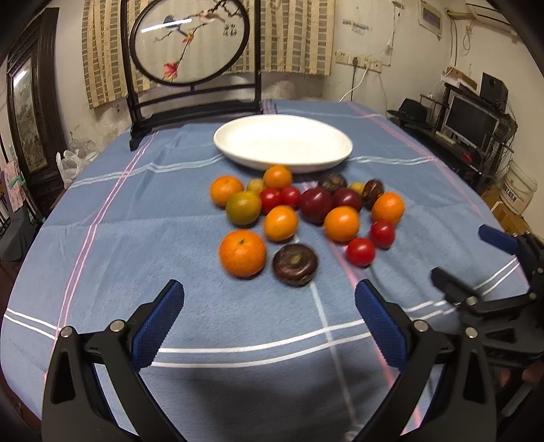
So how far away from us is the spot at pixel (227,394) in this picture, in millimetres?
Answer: Roughly 115 millimetres from the viewpoint.
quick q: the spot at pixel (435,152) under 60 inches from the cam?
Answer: yes
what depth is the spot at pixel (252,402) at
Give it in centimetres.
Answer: It's 11.1 centimetres away.
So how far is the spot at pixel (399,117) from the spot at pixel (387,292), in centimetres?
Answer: I'd say 129.6 centimetres.
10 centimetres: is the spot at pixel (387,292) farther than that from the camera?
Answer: yes
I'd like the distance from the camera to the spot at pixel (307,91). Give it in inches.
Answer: It's 41.7 inches away.
